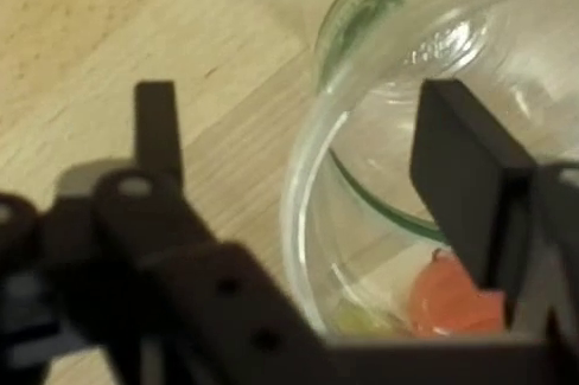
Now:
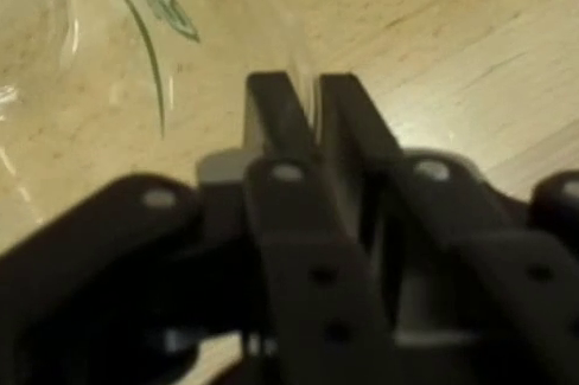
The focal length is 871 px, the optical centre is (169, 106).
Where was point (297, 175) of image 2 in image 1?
on the gripper
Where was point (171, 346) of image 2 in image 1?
on the gripper
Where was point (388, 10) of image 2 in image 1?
out of view
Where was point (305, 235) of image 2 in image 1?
on the gripper
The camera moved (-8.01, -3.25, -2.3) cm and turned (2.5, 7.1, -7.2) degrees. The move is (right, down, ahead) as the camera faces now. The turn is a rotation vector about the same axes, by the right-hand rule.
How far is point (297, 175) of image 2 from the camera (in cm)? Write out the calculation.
Same point in image 1: it moves with the camera, so can't triangulate
Depth: about 12.7 cm
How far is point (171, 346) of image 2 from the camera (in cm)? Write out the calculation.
Same point in image 1: it moves with the camera, so can't triangulate
Depth: about 12.5 cm
